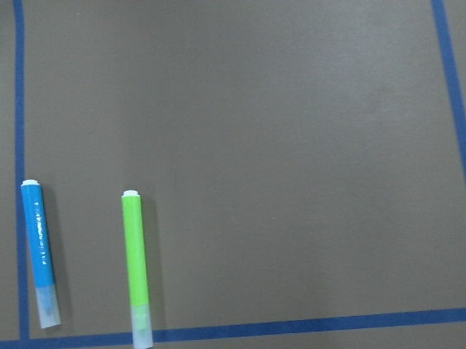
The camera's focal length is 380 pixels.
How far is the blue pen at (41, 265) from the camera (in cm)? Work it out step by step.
Actual span ≈ 13.3 cm
Edges: (30, 180), (50, 326)
Span in the image = √((50 - 30)² + (326 - 180)²) = 147 px
Depth = focal length × actual span / span in the image = 380 × 13.3 / 147 = 34.4 cm
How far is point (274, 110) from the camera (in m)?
0.336
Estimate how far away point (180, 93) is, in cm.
35.2
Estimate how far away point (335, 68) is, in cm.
33.3
